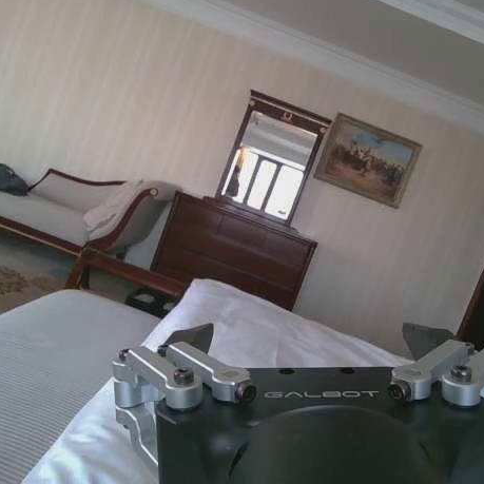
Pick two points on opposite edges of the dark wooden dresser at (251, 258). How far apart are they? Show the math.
Actual span: about 113.9 cm
Edges: (164, 229), (303, 276)
Span in pixels = sqrt((303 - 164)^2 + (276 - 229)^2) = 147 px
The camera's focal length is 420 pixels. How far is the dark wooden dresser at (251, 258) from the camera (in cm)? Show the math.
Distance = focal length * actual span / span in pixels = 420 * 113.9 / 147 = 325.4 cm
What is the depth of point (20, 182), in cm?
323.8
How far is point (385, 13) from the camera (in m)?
2.756
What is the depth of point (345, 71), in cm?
363.3
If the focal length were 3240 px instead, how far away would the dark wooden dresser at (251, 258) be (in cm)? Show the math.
Distance = focal length * actual span / span in pixels = 3240 * 113.9 / 147 = 2510.4 cm
